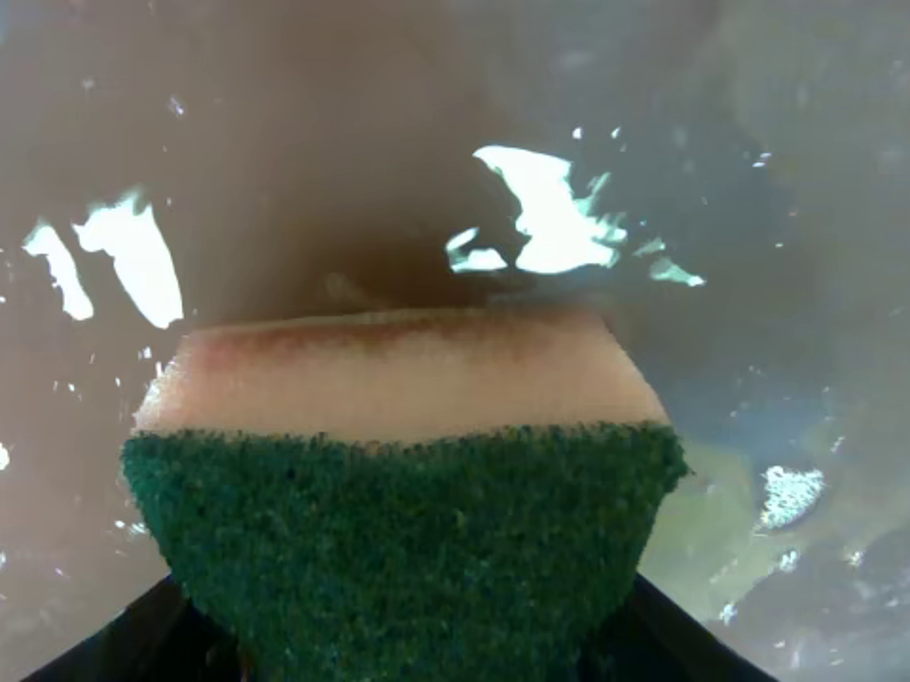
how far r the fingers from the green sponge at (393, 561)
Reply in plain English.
That's about 3.4 cm.

